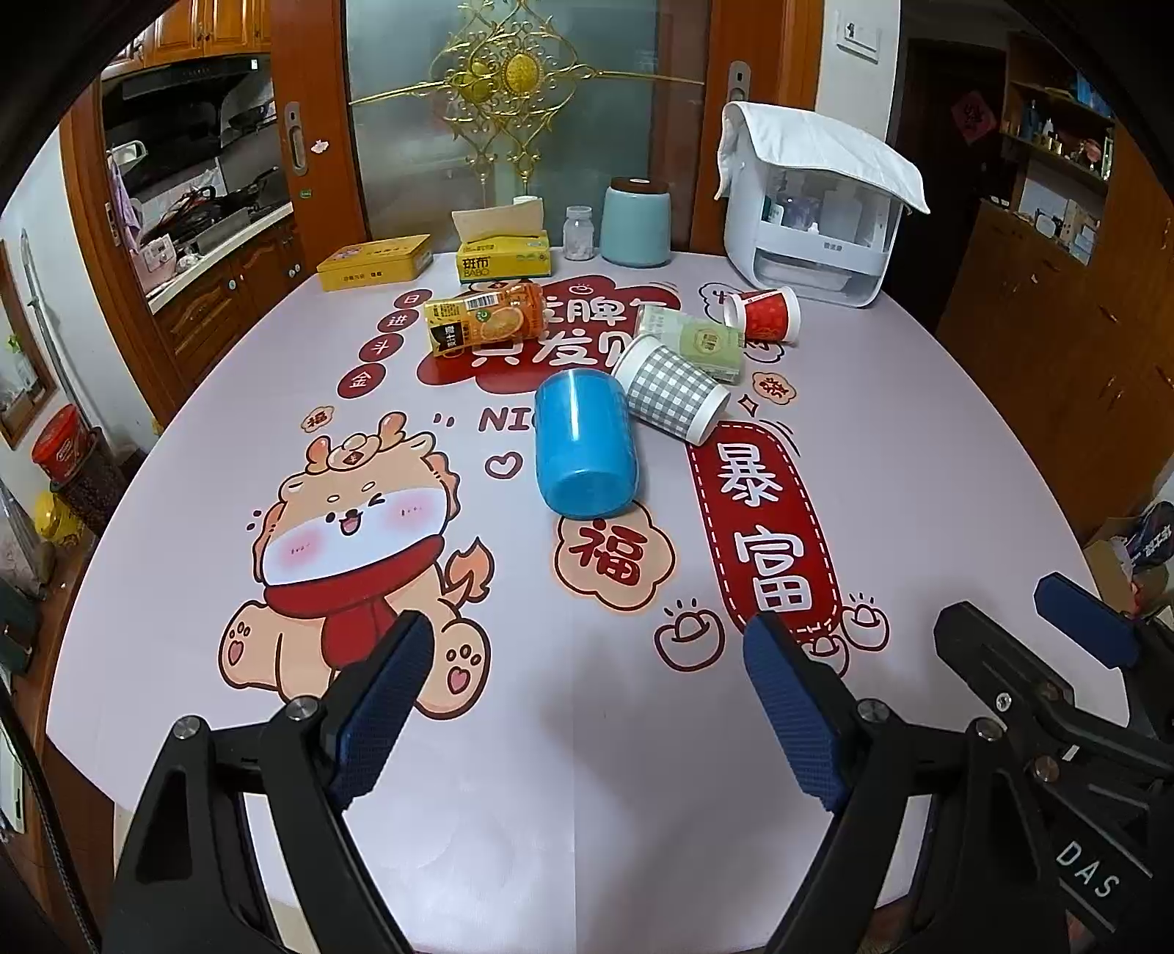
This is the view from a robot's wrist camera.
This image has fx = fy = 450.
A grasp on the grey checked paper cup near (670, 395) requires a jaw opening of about 0.06 m.
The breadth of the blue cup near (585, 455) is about 0.07 m.
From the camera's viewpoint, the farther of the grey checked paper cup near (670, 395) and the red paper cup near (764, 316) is the red paper cup.
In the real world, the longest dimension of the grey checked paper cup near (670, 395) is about 0.09 m.
